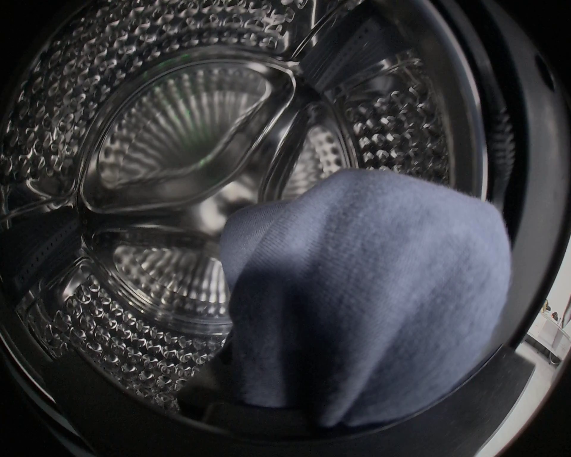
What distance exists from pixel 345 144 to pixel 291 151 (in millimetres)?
118

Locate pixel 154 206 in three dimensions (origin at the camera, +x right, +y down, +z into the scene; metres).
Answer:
(-0.175, -0.028, 0.169)

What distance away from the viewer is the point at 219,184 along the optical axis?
18.8cm

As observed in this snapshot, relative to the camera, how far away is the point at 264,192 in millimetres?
210

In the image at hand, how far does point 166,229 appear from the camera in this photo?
7.26 inches

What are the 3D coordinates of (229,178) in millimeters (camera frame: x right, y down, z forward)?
(-73, -63, 190)

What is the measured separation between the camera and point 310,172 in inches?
10.01

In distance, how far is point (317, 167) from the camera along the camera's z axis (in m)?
0.259

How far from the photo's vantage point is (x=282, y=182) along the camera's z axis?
0.726 ft

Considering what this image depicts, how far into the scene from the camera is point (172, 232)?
0.618 feet

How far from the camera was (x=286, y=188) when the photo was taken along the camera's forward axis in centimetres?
22.9

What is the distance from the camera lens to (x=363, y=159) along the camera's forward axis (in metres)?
0.259

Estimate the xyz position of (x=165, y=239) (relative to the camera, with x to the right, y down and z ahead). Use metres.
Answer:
(-0.170, 0.016, 0.186)
